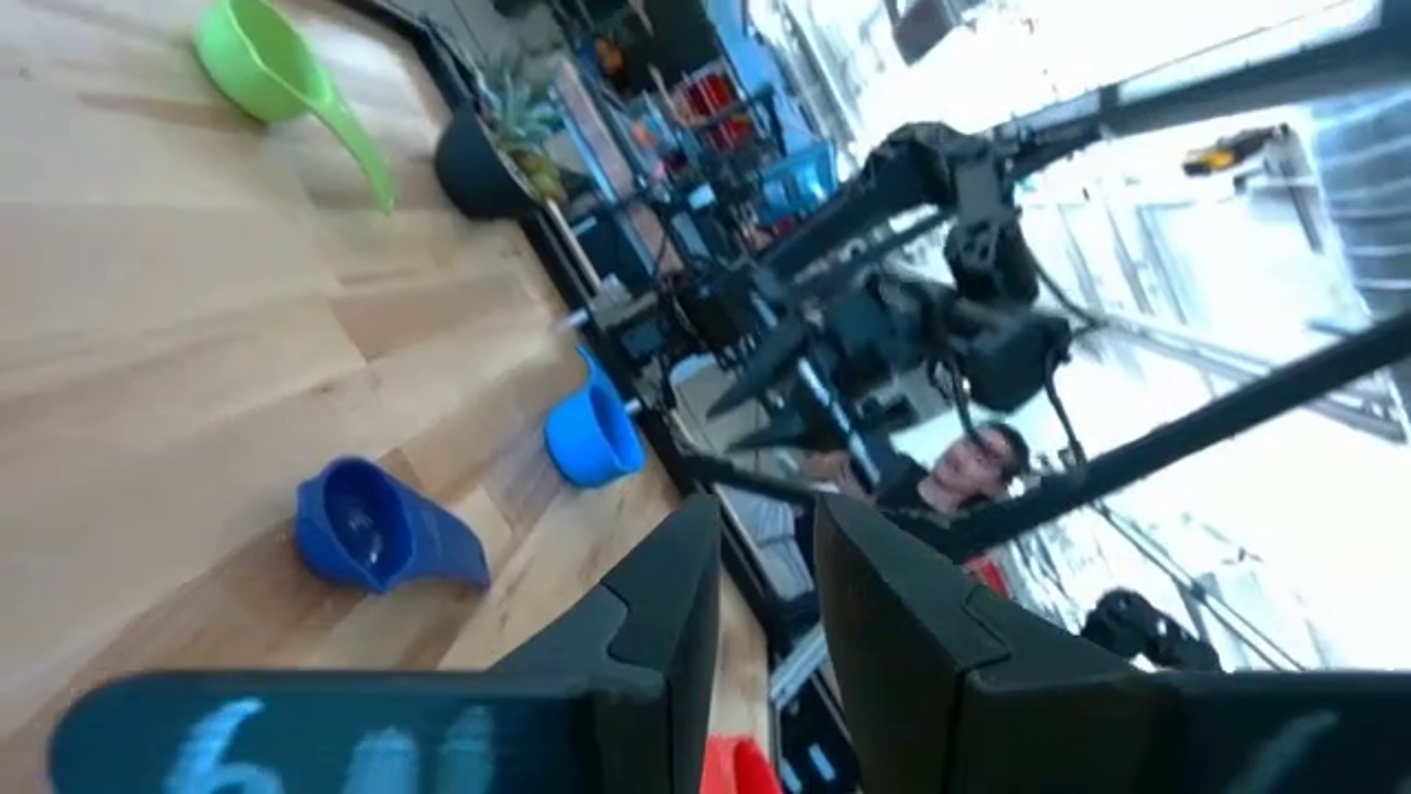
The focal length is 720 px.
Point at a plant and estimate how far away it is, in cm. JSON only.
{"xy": [521, 117], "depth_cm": 56.9}
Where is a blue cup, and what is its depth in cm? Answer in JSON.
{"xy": [380, 539], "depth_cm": 30.2}
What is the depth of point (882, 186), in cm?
74.4
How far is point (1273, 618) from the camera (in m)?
3.714
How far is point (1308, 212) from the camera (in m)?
2.916
